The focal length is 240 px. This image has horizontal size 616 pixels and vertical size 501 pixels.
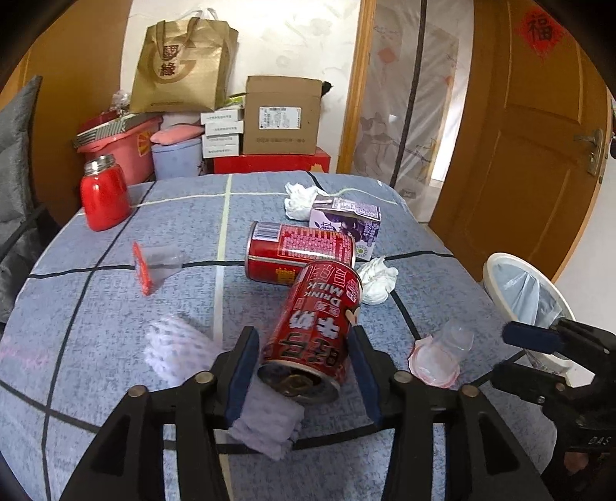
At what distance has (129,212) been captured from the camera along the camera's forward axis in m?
0.282

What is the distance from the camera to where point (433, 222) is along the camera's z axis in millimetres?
1452

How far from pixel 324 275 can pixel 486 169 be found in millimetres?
1291

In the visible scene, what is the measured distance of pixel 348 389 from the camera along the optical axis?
14.0 centimetres

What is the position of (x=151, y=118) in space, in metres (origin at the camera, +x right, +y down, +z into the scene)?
(-0.525, -0.515, 0.555)

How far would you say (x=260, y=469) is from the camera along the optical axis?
93 millimetres

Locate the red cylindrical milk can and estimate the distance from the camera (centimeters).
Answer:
(314, 330), 11.8 centimeters

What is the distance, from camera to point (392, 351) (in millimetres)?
165

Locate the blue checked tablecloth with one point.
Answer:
[96,339]

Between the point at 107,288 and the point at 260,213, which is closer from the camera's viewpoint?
the point at 107,288

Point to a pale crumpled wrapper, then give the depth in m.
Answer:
[270, 420], 0.106 m

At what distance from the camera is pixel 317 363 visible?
106 millimetres

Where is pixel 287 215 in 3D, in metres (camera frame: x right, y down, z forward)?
(-0.022, -0.067, 0.290)

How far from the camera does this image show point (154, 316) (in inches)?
6.37

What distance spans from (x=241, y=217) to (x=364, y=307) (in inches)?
7.44

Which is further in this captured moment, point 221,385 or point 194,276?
point 194,276

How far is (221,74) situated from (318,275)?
0.723 metres

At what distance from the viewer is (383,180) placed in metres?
1.298

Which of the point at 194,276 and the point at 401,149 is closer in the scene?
the point at 194,276
